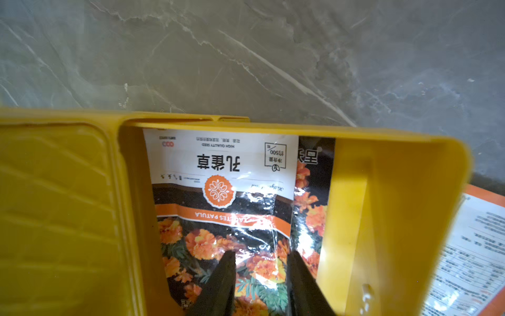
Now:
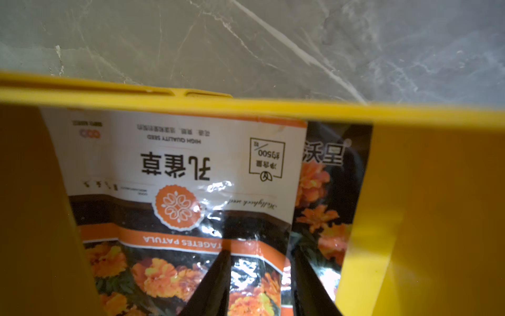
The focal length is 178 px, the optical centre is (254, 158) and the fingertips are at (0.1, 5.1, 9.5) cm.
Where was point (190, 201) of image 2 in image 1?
[226, 186]
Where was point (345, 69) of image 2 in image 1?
[333, 96]
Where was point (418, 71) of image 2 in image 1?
[390, 97]
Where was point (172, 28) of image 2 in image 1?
[207, 70]
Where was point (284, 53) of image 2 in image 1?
[287, 86]
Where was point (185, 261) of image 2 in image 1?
[221, 232]
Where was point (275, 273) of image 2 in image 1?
[285, 239]
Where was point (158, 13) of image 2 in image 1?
[198, 60]
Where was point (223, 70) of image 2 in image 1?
[243, 99]
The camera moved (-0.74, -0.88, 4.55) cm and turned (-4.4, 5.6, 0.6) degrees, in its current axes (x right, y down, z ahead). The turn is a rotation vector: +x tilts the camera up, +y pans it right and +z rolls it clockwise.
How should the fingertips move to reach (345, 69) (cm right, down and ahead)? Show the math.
In image 1: (333, 96)
Lens distortion: small
With the camera's turn undone = (333, 96) rotated by (4.4, -5.6, -0.6) degrees = (314, 82)
Shift in x = 314 - 345 = -31 px
Pixels from centre = 314 - 254 = 60 px
Depth = (focal length * move right - pixels from centre * move ahead) / shift = (178 * (-0.74) - 60 * 4.55) / (-31) = (-131.72 - 273) / (-31) = -404.72 / (-31) = 13.1 cm
Right of the camera ~ 6.7 cm
Down from the camera ~ -6.2 cm
Offset = (right, down, depth) - fingertips = (6.7, -6.2, 13.1) - (0.1, 5.1, 9.5) = (6.6, -11.3, 3.6) cm
Is that point where the fingertips would close? no
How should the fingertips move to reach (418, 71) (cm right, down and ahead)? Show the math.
In image 1: (390, 97)
Lens distortion: small
With the camera's turn undone = (390, 97) rotated by (4.4, -5.6, -0.6) degrees = (367, 85)
Shift in x = 367 - 418 = -51 px
Pixels from centre = 367 - 254 = 113 px
Depth = (focal length * move right - pixels from centre * move ahead) / shift = (178 * (-0.74) - 113 * 4.55) / (-51) = (-131.72 - 514.15) / (-51) = -645.87 / (-51) = 12.7 cm
Right of the camera ~ 11.7 cm
Down from the camera ~ -5.8 cm
Offset = (right, down, depth) - fingertips = (11.7, -5.8, 12.7) - (0.1, 5.1, 9.5) = (11.6, -10.9, 3.2) cm
Is that point where the fingertips would close? no
